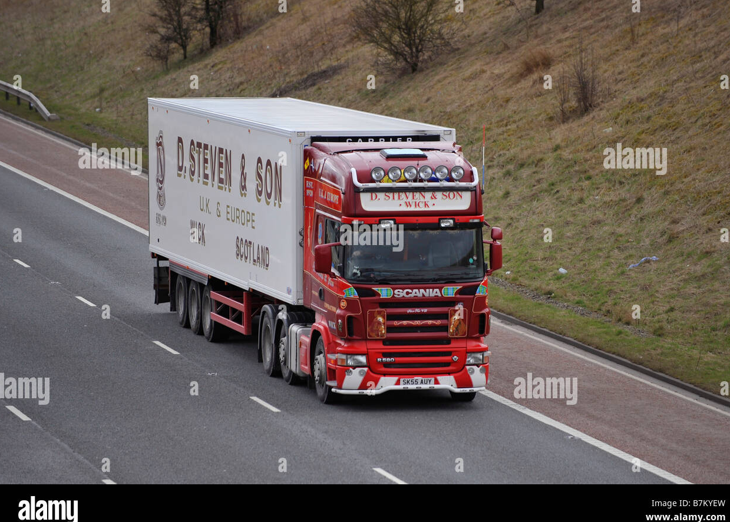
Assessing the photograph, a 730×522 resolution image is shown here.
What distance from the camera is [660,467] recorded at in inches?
583

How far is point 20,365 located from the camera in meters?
19.4

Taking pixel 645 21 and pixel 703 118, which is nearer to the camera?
pixel 703 118

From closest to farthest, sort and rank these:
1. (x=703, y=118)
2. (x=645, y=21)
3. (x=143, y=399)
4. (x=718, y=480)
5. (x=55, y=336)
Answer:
(x=718, y=480) < (x=143, y=399) < (x=55, y=336) < (x=703, y=118) < (x=645, y=21)

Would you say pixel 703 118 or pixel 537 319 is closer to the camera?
pixel 537 319

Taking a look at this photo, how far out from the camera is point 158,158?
23.5 meters

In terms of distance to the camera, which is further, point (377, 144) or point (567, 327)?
point (567, 327)

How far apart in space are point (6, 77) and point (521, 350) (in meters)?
41.2

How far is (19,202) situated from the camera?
33.0 meters

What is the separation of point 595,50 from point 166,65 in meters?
24.1

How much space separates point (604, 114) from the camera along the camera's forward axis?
103ft

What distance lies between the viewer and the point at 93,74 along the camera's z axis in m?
54.4

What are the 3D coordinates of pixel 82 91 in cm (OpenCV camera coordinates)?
(-1302, -782, 5213)

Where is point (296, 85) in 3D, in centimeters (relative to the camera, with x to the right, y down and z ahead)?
(-273, -696, 4475)

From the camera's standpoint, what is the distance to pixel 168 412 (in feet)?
55.4

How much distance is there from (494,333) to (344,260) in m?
6.72

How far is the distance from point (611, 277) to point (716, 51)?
970cm

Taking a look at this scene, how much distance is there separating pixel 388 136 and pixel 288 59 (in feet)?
99.3

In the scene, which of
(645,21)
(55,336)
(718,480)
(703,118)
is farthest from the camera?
(645,21)

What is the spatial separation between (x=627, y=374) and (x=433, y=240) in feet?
17.5

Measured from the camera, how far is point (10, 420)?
645 inches

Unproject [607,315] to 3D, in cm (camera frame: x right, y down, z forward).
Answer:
(504, 113, 2348)

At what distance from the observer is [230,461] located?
14.6m
